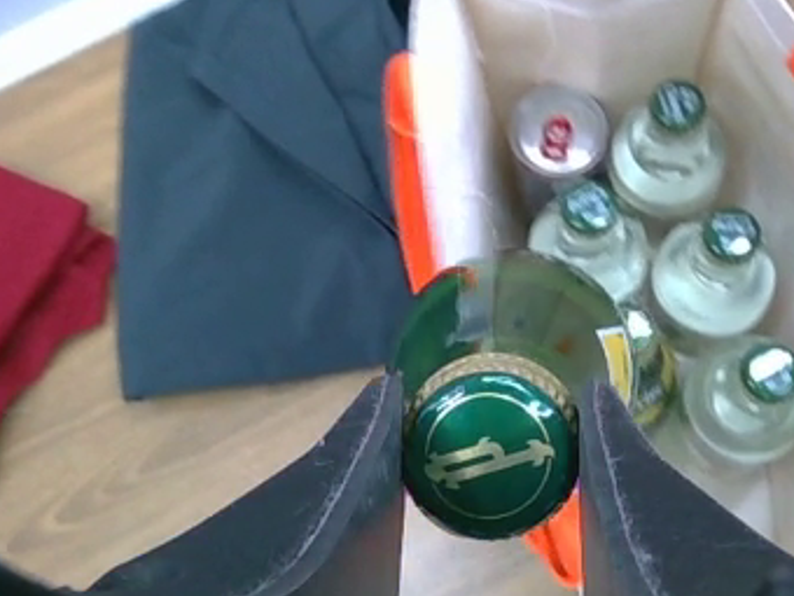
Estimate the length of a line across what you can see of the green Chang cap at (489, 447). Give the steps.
Actual span ≈ 2.7 cm
Edge pixels: (489, 354), (489, 538)
Span in pixels = 538 − 354 = 184 px
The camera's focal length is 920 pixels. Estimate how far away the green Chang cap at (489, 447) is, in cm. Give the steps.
Distance = focal length × actual span ÷ span in pixels = 920 × 2.7 ÷ 184 = 13.5 cm
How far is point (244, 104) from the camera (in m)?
0.603
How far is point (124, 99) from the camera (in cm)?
63.7
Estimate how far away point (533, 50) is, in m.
0.441
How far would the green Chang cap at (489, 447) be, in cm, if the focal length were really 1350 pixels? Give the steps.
Distance = focal length × actual span ÷ span in pixels = 1350 × 2.7 ÷ 184 = 19.8 cm
